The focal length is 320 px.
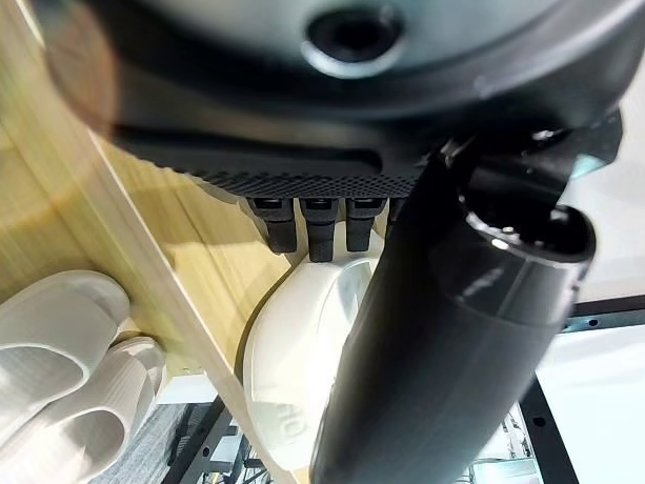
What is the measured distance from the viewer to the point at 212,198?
0.149m

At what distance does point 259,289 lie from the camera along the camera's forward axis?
180 millimetres

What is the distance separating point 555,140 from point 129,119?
0.072m

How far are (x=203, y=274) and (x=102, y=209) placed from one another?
0.148 ft

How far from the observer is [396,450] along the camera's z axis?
6.4 cm

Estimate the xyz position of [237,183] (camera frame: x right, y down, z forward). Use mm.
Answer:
(-21, -14, 83)

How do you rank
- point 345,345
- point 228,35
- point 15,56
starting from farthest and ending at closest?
1. point 15,56
2. point 345,345
3. point 228,35

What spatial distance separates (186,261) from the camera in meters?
0.141

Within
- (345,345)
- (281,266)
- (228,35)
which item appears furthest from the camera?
(281,266)

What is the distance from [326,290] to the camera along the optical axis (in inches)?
6.78

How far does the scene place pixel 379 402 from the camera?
2.44 inches

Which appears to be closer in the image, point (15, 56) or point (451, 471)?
point (451, 471)

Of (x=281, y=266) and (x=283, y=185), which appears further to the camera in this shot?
(x=281, y=266)

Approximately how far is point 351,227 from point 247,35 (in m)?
0.109

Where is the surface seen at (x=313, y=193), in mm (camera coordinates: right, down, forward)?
(-2, -13, 89)

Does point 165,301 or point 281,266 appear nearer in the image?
point 165,301

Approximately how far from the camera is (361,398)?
6.5cm

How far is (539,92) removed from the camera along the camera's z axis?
0.147ft

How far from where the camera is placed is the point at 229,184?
84 mm

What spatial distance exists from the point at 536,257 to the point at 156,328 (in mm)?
437

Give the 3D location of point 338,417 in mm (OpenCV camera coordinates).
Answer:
(4, 41, 73)

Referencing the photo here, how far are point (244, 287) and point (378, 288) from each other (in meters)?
0.122

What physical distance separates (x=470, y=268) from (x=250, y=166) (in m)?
0.048
